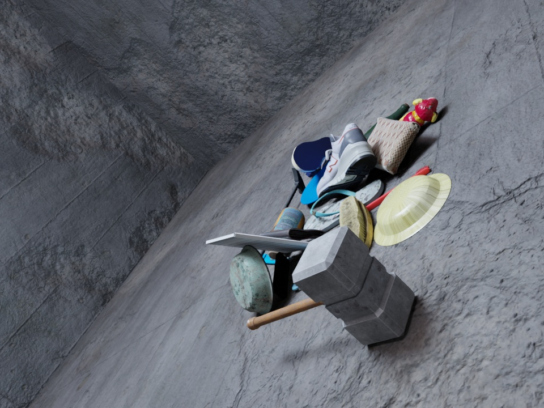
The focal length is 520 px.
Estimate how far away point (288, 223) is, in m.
1.288
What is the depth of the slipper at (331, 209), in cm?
122.2
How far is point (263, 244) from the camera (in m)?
1.149
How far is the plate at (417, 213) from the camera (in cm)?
98.5
